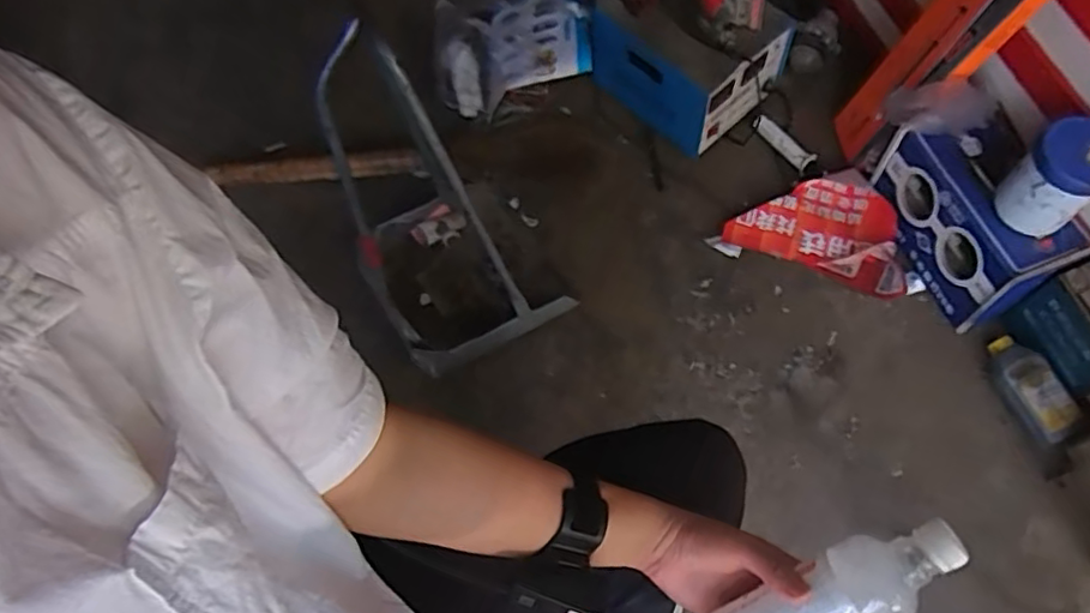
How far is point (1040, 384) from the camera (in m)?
1.112
